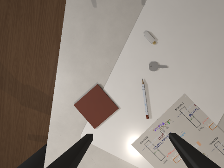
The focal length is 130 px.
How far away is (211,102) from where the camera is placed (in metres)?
0.325

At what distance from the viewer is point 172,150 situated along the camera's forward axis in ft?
1.135

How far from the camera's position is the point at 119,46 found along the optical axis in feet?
1.161

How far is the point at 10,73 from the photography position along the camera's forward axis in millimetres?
1141

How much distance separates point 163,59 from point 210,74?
0.443 ft

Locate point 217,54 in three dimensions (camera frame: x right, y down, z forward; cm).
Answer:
(28.7, -7.9, 31.7)

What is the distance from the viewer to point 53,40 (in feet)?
3.536

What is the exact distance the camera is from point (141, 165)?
0.360 metres

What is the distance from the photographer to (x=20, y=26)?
1.108 meters

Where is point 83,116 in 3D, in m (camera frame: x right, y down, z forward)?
(-0.077, 0.091, 0.371)

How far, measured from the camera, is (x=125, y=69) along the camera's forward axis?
1.157 ft
